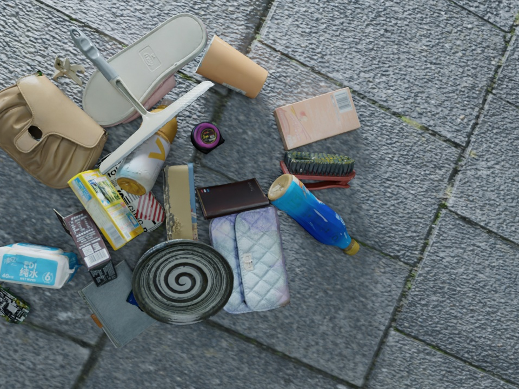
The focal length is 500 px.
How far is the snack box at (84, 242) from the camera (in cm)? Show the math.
Endpoints: (54, 208), (98, 286)
Actual span ≈ 15.5 cm
Apparent span = sqrt((98 - 54)^2 + (286 - 208)^2) = 90 px
Depth = focal length * actual span / apparent span = 500 * 15.5 / 90 = 86.1 cm
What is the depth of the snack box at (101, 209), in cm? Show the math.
Endpoints: (81, 172), (130, 241)
Actual span ≈ 14.5 cm
Apparent span = sqrt((130 - 81)^2 + (241 - 172)^2) = 85 px
Depth = focal length * actual span / apparent span = 500 * 14.5 / 85 = 85.3 cm
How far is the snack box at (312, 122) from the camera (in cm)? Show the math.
Endpoints: (278, 130), (354, 106)
Actual span ≈ 15.8 cm
Apparent span = sqrt((354 - 278)^2 + (130 - 106)^2) = 80 px
Depth = focal length * actual span / apparent span = 500 * 15.8 / 80 = 98.8 cm
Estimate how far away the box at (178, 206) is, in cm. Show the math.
Endpoints: (177, 165), (182, 238)
Actual span ≈ 13.4 cm
Apparent span = sqrt((182 - 177)^2 + (238 - 165)^2) = 73 px
Depth = focal length * actual span / apparent span = 500 * 13.4 / 73 = 91.8 cm
